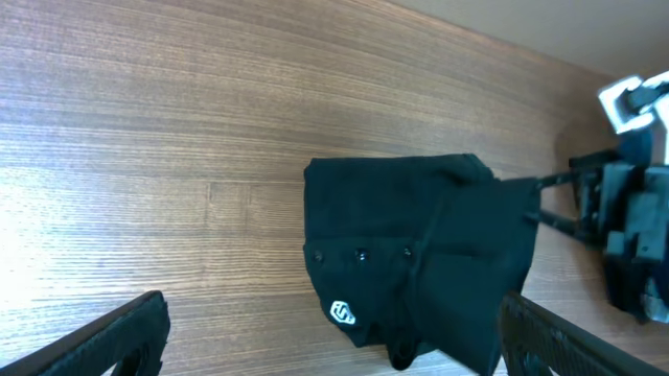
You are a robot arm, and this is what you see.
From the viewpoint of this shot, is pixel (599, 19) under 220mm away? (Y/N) N
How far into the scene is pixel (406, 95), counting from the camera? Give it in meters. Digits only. 0.438
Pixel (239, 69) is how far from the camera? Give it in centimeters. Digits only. 35.3
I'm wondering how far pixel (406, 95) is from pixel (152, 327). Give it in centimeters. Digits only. 40.8
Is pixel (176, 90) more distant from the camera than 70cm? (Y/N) N
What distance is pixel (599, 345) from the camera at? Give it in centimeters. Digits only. 6.4
